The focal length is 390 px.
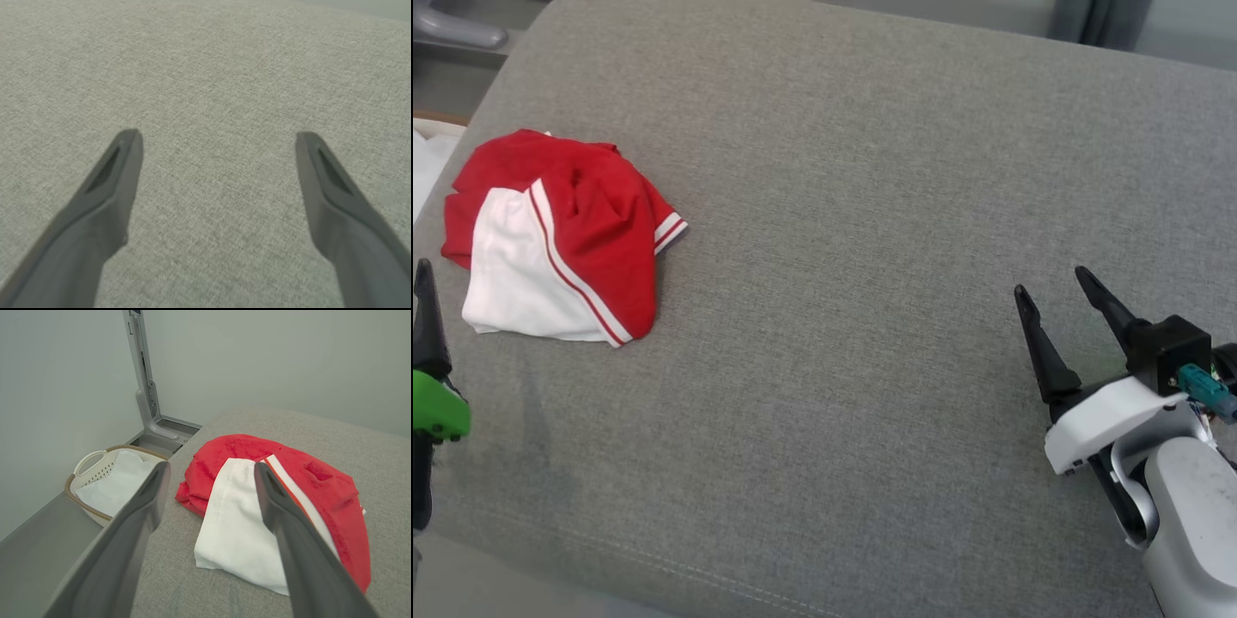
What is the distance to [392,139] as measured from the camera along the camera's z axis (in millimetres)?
177

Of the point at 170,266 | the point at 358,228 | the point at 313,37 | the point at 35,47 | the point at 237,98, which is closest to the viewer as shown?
the point at 358,228

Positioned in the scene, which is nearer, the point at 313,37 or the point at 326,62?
the point at 326,62

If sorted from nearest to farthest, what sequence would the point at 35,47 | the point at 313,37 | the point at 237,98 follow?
1. the point at 237,98
2. the point at 313,37
3. the point at 35,47

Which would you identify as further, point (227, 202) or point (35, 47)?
point (35, 47)

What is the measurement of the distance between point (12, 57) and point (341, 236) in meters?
0.275

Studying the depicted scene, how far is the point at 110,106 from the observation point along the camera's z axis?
0.220 metres

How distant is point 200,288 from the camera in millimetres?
140

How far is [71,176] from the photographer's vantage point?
0.608ft

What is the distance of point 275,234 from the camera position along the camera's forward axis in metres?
0.150

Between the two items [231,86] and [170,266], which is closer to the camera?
[170,266]

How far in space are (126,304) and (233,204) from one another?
54 millimetres

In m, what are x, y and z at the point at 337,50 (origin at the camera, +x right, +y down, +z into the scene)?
(0.084, -0.065, 0.240)

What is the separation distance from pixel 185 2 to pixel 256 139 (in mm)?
186

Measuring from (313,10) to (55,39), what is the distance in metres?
0.205

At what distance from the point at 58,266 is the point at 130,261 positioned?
0.275 ft

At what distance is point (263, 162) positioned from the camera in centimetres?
17.6

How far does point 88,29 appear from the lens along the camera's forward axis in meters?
0.297

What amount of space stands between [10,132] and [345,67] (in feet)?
0.643

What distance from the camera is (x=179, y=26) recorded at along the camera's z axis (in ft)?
0.933

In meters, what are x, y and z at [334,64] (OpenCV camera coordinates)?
(0.077, -0.053, 0.227)

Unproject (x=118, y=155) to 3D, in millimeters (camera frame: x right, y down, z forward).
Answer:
(-21, 0, 96)

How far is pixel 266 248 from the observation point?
0.147 m
